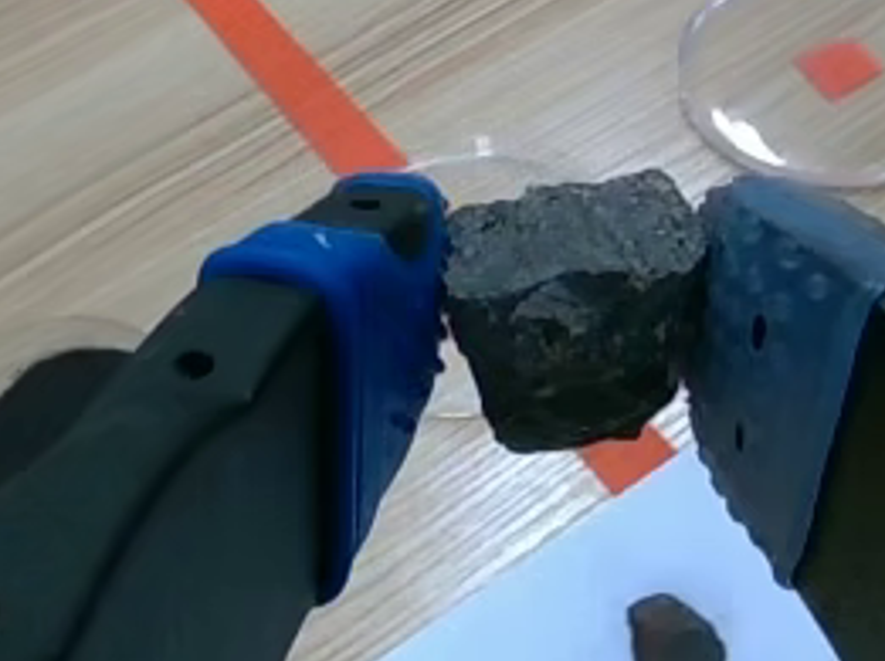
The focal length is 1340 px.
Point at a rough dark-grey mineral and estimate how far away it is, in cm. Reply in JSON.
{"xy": [578, 303], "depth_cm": 12.9}
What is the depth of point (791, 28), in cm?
41.7
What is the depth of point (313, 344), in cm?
11.2
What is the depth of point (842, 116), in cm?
39.1
